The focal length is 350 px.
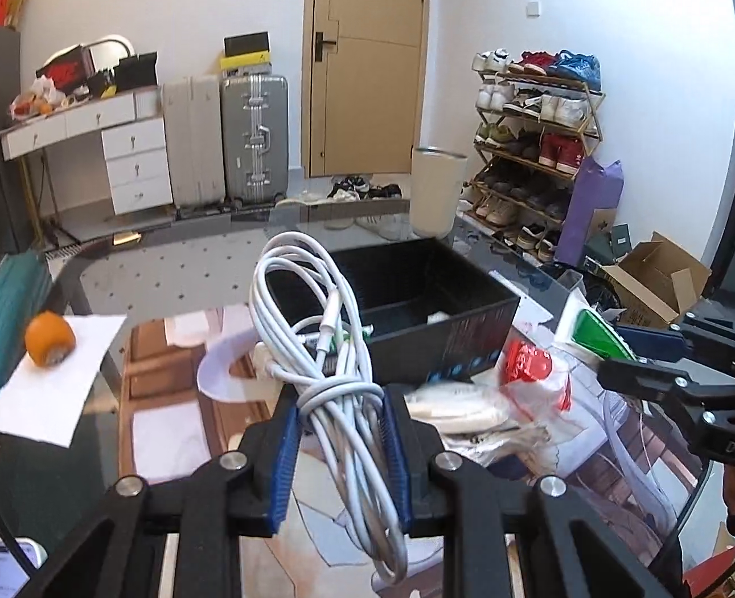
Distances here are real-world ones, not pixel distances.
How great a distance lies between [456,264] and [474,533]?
27.4 centimetres

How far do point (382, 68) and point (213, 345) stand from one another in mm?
2484

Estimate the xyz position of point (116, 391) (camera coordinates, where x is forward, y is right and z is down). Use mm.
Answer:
(226, -204, 76)

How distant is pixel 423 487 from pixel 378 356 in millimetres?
135

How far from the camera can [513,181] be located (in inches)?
64.49

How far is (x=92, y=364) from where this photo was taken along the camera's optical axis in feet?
0.798

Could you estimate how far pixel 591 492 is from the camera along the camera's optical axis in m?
0.185

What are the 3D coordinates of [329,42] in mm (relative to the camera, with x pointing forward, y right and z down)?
(1848, -215, -1691)

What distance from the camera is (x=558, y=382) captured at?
251 mm

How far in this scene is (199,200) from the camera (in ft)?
5.469

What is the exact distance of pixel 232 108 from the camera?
1469 millimetres

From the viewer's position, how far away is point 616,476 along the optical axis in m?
0.194

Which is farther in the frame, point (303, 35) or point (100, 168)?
point (303, 35)

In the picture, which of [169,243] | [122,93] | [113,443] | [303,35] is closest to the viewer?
[113,443]

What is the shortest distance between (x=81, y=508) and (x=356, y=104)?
2538mm

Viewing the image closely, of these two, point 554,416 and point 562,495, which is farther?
point 554,416

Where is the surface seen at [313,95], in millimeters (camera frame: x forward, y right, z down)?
(2028, -334, -1353)

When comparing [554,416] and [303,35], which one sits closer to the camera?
[554,416]

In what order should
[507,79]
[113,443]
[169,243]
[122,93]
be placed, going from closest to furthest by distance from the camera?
[113,443]
[169,243]
[122,93]
[507,79]

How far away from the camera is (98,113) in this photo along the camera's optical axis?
1137 millimetres

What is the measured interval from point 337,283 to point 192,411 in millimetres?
168

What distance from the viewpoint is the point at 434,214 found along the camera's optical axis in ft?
1.656

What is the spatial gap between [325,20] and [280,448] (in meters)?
2.496
